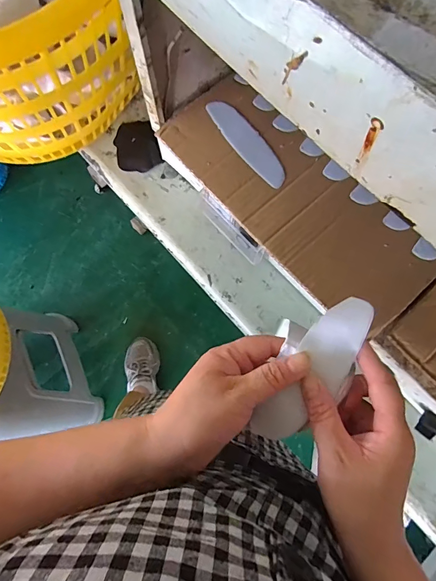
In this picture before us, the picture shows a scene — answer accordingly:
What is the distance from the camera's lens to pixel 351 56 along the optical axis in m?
0.191

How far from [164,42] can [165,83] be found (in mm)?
47

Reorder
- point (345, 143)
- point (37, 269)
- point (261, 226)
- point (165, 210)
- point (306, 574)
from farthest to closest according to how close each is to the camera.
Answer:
point (37, 269) > point (165, 210) > point (261, 226) > point (345, 143) > point (306, 574)

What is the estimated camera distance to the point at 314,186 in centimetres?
48.3

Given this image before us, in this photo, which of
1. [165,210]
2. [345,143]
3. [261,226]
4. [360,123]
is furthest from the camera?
[165,210]

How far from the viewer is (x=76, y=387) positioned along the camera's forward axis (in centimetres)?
102.5

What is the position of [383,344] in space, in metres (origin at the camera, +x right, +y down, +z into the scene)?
(0.202, 0.066, 0.448)

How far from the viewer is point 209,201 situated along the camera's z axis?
53.4 cm

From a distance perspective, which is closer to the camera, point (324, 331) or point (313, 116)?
point (313, 116)

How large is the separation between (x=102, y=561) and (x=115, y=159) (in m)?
0.564

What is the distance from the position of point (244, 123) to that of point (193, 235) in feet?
0.575

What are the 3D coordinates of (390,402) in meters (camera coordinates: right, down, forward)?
(0.120, 0.077, 0.253)

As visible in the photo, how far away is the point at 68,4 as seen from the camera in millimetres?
319

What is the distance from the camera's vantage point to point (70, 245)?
53.13 inches

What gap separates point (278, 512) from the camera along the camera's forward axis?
0.251 m

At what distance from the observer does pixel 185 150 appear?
48.5cm

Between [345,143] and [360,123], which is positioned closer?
[360,123]

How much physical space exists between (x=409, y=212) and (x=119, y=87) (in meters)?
0.461

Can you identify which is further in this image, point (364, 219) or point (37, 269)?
point (37, 269)

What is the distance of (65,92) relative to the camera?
0.437 m

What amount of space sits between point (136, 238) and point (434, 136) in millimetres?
1251

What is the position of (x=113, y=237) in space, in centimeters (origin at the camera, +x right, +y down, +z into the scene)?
(-39.2, -19.9, 137.4)

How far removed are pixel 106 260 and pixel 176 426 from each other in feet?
3.788
